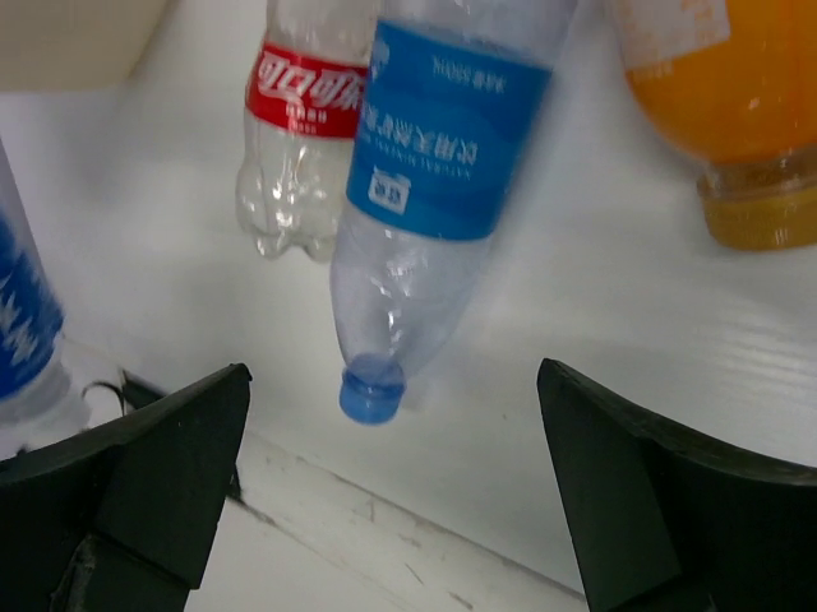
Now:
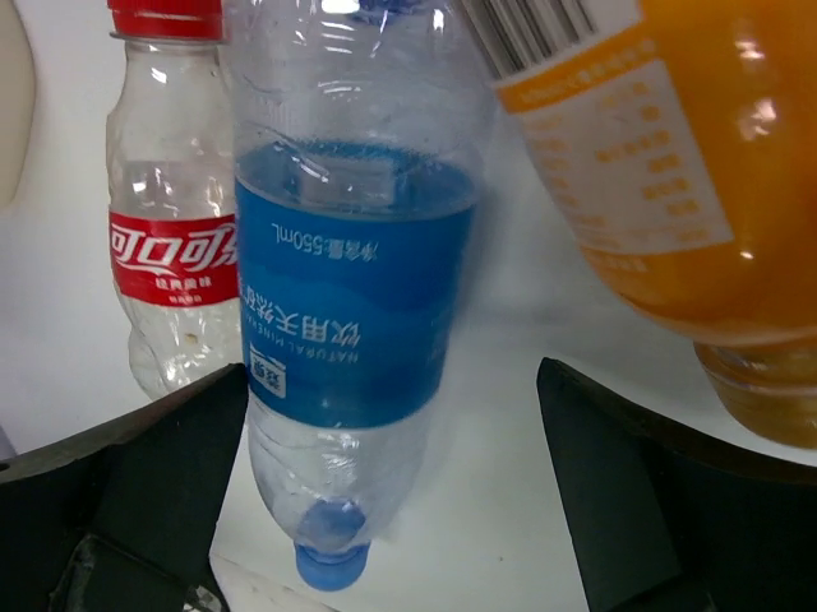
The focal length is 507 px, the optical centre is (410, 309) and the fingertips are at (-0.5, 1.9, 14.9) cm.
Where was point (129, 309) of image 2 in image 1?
[253, 136]
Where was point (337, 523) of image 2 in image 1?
[387, 351]
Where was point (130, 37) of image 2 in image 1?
out of view
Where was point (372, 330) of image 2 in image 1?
[485, 154]
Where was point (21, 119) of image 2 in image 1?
out of view
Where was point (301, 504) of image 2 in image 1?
[368, 323]
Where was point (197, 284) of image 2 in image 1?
[316, 119]
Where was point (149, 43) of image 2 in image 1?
out of view
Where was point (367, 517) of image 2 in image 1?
[413, 348]
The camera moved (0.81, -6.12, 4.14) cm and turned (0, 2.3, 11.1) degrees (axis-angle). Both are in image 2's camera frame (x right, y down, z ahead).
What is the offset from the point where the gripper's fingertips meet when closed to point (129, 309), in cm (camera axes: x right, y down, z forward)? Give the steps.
Same point in image 1: (253, 136)
Lens distortion: small
Corrected for the turn = (253, 136) rotated by (0, -2.3, -11.1) degrees = (199, 169)
Shift in y = 169 - 309 = -140 px
Pixels from centre = 169 - 309 = -140 px
Depth = (focal length * move down - pixels from centre * move ahead) / shift = (507 * (-6.12) - (-140) * 4.14) / (-140) = (-3102.84 - (-579.6)) / (-140) = -2523.24 / (-140) = 18.0 cm
Right of the camera = (x - centre x) * depth / focal length = (129 - 410) * 18.0 / 507 = -10.0 cm
Down from the camera = (y - centre y) * depth / focal length = (309 - 309) * 18.0 / 507 = 0.0 cm
Offset = (right, down, depth) - fingertips = (-10.0, 0.0, 18.0) - (-0.5, 1.9, 14.9) = (-9.5, -1.9, 3.1) cm
If I closed now, would that point be between the fingertips? no
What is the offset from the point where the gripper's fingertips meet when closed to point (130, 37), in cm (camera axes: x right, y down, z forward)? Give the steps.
Same point in image 1: out of view, so can't triangulate
Depth by eye ~ 14.6 cm
Right of the camera ~ -8.2 cm
Down from the camera ~ -8.0 cm
Offset = (right, down, depth) - fingertips = (-8.2, -8.0, 14.6) - (-0.5, 1.9, 14.9) = (-7.7, -9.9, -0.3) cm
If I closed now, would that point be between the fingertips? no
